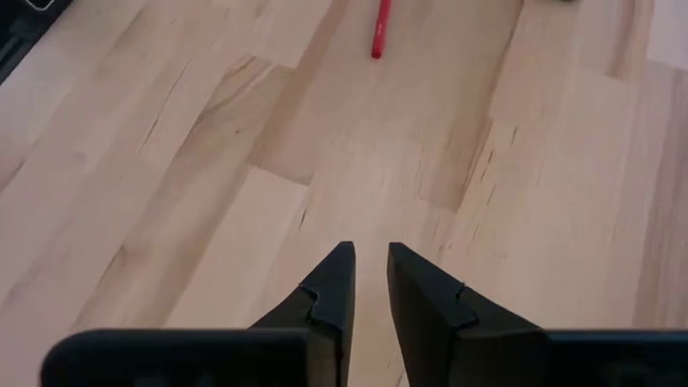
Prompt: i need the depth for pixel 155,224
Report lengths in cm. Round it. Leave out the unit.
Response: 21

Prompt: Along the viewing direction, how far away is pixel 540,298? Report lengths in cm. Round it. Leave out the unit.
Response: 20

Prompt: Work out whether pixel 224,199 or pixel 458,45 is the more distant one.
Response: pixel 458,45

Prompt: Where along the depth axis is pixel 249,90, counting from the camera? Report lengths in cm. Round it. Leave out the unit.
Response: 25

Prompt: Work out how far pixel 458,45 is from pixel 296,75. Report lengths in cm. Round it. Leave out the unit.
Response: 12

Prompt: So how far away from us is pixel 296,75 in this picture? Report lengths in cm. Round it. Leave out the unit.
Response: 25

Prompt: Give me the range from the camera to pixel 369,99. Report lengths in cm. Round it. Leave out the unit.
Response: 24

